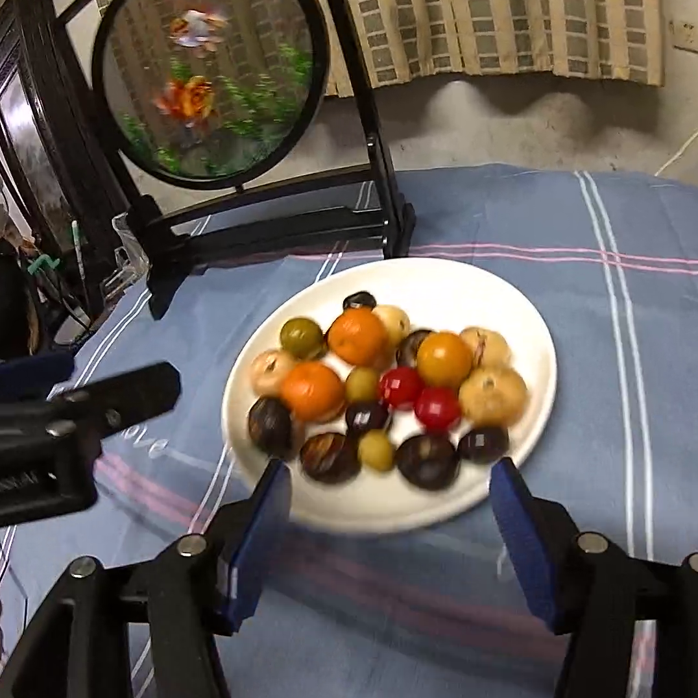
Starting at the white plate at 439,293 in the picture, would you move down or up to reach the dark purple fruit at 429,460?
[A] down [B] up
[A]
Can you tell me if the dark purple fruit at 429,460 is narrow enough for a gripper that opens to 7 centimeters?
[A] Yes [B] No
[A]
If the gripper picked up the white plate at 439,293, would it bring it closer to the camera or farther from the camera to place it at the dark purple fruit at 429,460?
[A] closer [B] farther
[A]
